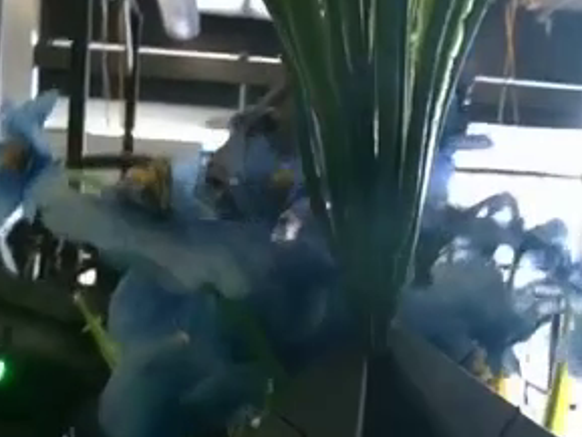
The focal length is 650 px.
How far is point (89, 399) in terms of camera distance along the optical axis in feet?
0.88

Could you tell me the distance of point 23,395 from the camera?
0.26 metres

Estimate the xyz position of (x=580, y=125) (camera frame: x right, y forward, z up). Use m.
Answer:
(2.063, 4.583, 0.657)

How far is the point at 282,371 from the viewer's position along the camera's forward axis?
121 millimetres

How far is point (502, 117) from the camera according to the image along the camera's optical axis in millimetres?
4789

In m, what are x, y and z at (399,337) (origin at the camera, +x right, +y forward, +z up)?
(0.017, 0.099, -0.018)

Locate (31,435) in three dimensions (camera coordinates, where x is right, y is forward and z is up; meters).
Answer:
(-0.102, 0.259, -0.086)

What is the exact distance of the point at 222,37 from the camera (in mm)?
4561

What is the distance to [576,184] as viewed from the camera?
452.2cm

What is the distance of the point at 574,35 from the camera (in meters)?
4.63

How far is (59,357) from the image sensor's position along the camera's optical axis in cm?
26.4

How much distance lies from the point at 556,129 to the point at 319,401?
196.99 inches

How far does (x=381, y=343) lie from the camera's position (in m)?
0.10
